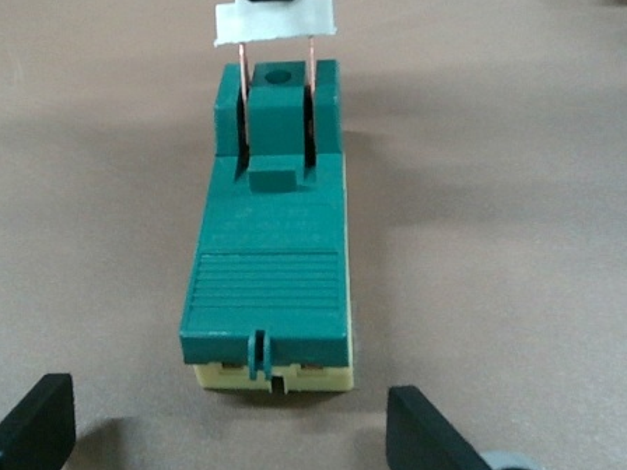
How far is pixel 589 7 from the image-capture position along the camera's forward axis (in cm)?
29.7

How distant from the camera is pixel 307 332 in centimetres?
13.3

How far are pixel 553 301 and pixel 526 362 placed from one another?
0.97 inches

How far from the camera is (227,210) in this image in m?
0.161

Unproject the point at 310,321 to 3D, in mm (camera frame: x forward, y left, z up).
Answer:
(136, 1, -21)

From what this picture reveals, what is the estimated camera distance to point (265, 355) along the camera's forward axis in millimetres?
132

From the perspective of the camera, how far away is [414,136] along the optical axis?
0.230m

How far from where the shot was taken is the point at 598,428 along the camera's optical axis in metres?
0.147

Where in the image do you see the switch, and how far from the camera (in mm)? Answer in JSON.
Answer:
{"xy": [270, 266], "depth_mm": 147}

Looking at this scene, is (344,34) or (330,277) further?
(344,34)

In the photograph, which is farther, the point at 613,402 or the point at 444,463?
the point at 613,402

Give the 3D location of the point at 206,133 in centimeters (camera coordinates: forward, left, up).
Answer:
(23.7, 4.8, 4.5)

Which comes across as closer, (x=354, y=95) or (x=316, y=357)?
(x=316, y=357)

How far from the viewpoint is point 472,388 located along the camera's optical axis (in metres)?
0.155

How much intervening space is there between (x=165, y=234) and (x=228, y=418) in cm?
7.6

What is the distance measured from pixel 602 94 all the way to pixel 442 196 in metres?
0.099

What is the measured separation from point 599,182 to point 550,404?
95mm

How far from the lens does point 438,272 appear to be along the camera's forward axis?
182 mm
